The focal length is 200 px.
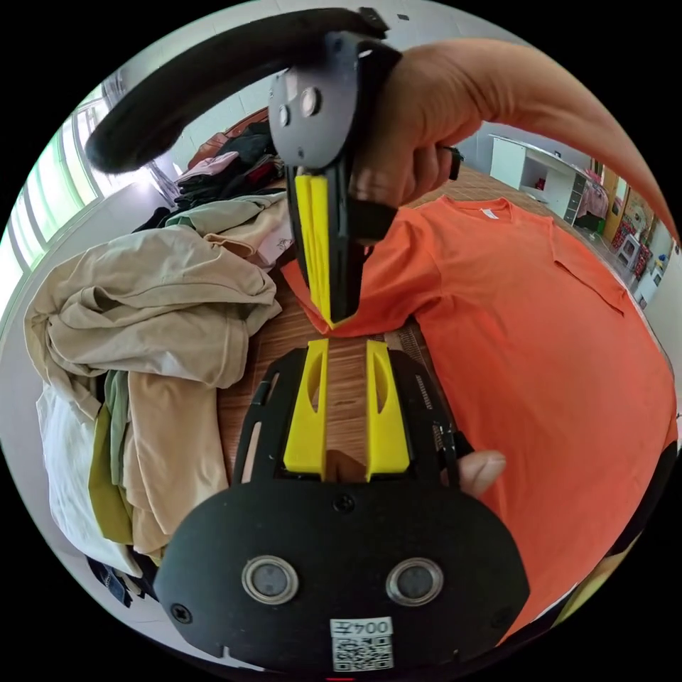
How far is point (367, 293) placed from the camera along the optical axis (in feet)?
0.918
